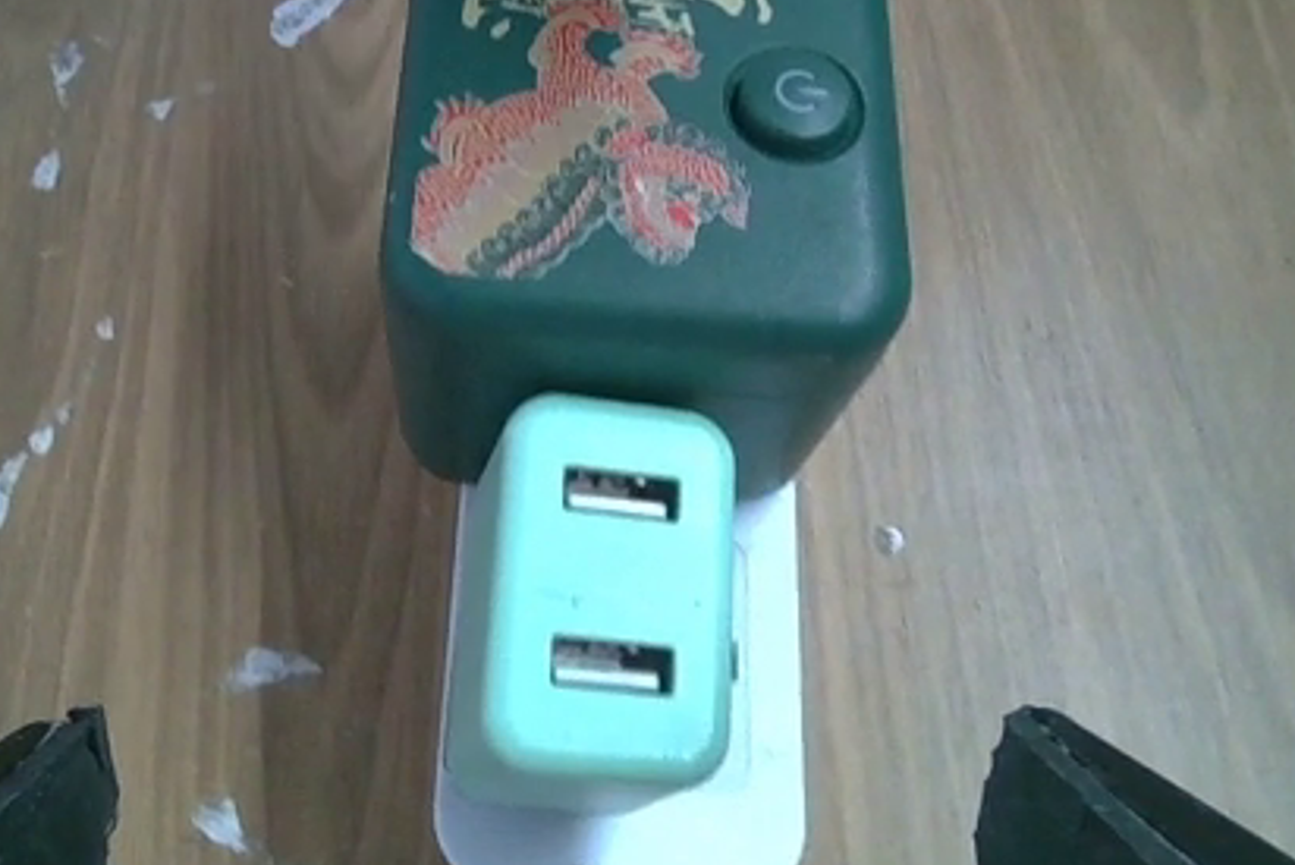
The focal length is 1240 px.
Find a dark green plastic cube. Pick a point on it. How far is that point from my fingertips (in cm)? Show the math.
Where the fingertips would meet: at (542, 795), depth ≈ 9.5 cm
Dark green plastic cube: at (645, 206), depth ≈ 12.9 cm
Forward = object depth − fingertip depth = 12.9 − 9.5 = 3.4 cm
Right of the fingertips ≈ 1.1 cm
Down from the fingertips ≈ -5.0 cm
Distance = √(forward² + right² + down²) = √(3.4² + 1.1² + (-5.0)²) = 6.1 cm
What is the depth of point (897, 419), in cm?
21.5
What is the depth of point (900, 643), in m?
0.199
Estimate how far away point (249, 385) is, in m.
0.221
